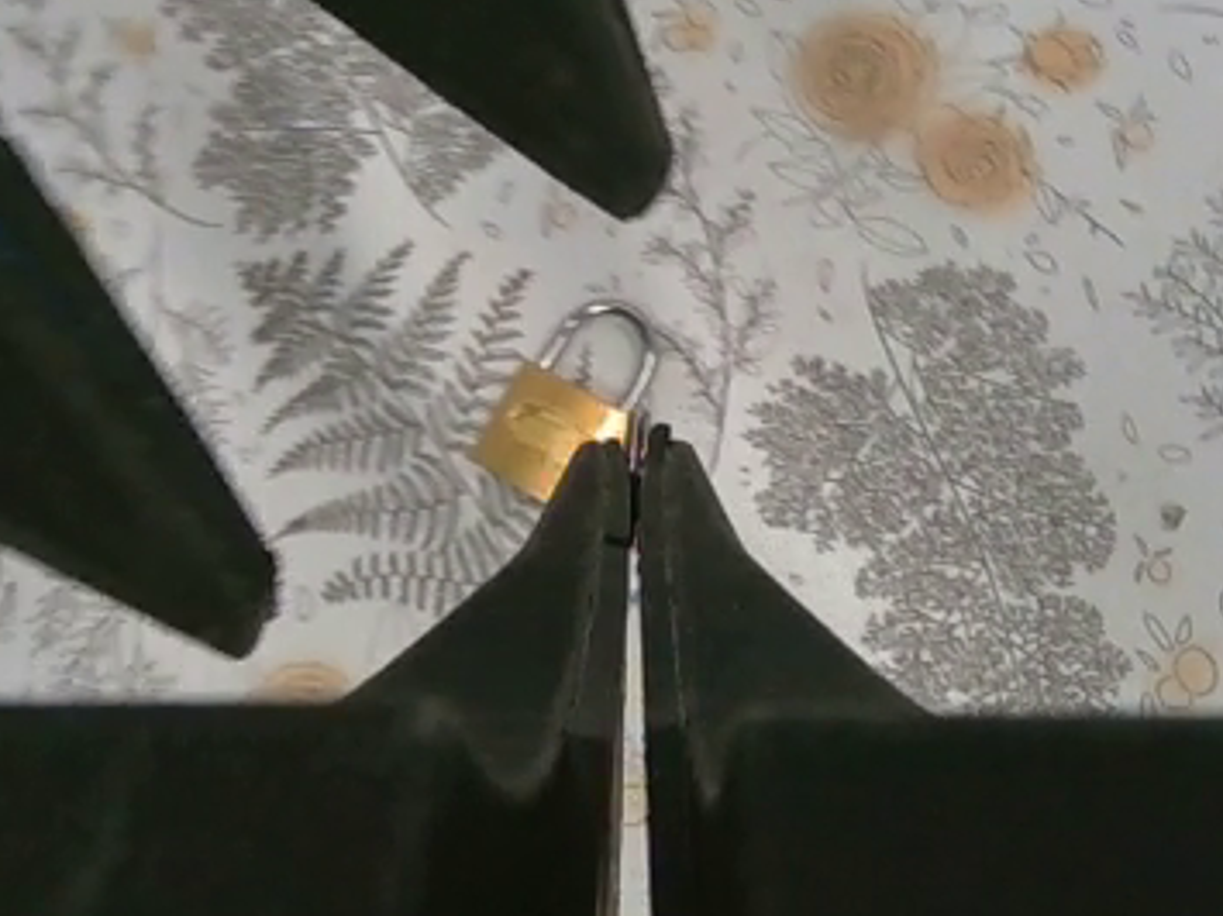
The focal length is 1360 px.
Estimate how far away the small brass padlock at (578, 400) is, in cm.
37.4
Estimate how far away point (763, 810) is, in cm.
3.6
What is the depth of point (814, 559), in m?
0.35
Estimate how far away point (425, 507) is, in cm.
37.1
